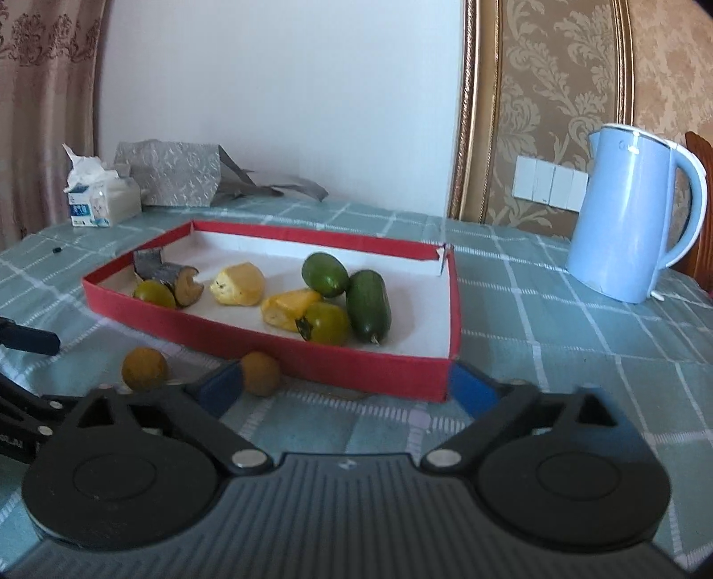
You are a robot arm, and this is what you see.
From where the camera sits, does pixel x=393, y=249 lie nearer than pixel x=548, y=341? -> no
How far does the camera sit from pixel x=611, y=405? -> 6.3 cm from the camera.
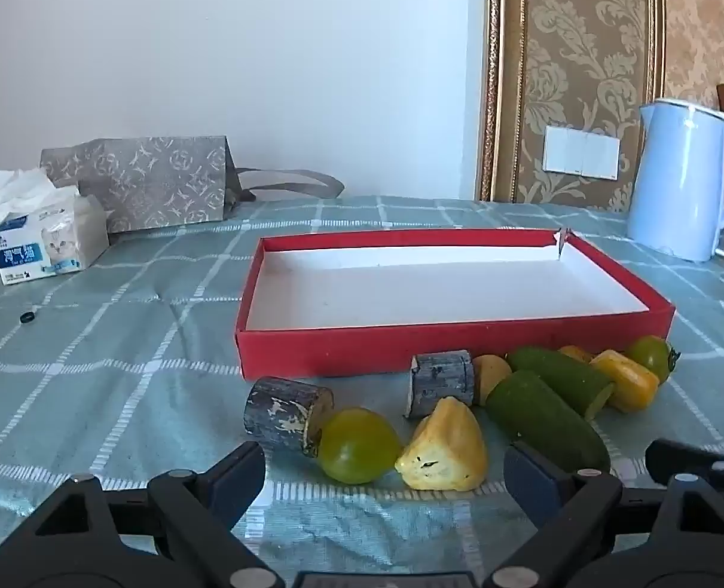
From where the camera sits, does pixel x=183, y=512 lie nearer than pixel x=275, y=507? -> yes
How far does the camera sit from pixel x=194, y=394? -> 24.8 cm from the camera.
